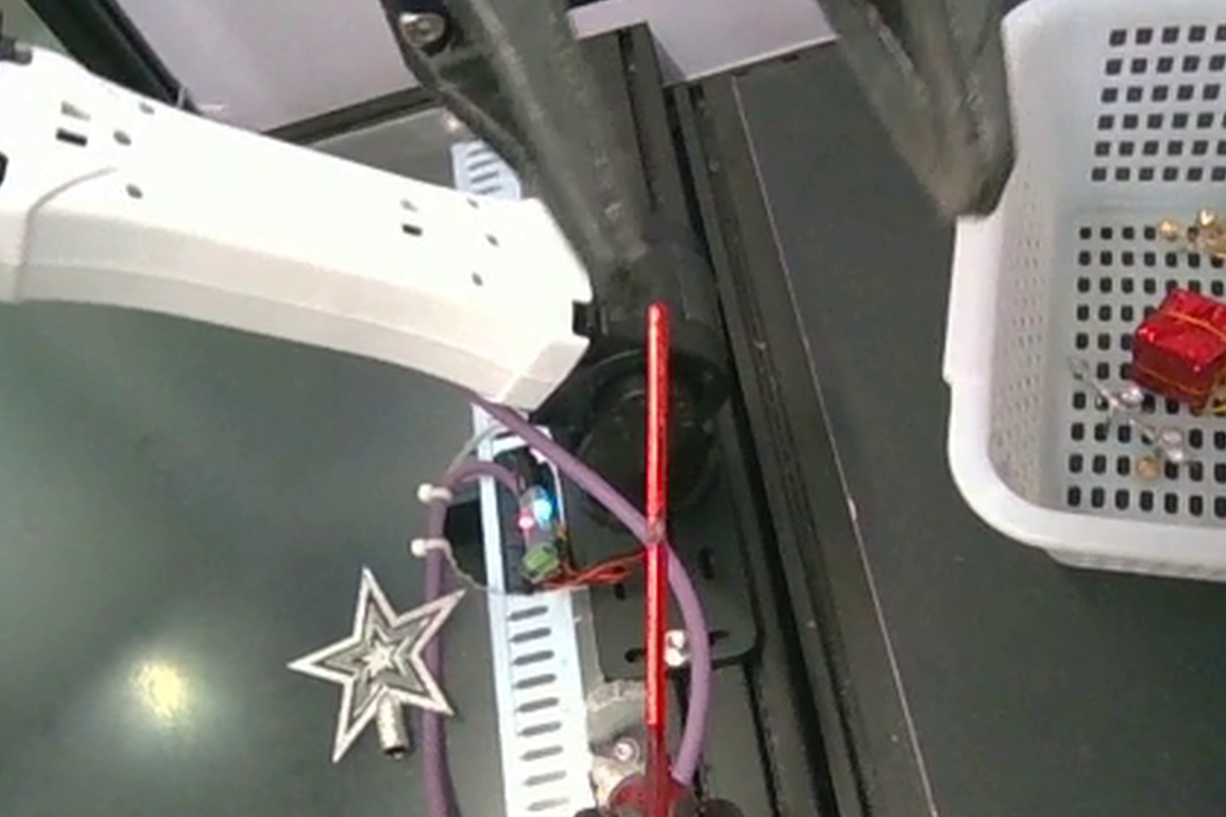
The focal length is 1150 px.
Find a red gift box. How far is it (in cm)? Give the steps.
Location: (1195, 342)
Edge pixels: (1171, 398), (1207, 299)
Size in pixels = √((1207 - 1171)² + (398 - 299)²) = 105 px
Real size ≈ 4.4 cm
Distance = focal length · real size / size in pixels = 1150 · 4.4 / 105 = 48.2 cm
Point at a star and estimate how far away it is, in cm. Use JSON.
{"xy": [378, 663], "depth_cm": 53.2}
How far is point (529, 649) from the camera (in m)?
0.521
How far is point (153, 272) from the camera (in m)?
0.345
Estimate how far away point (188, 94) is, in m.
0.719
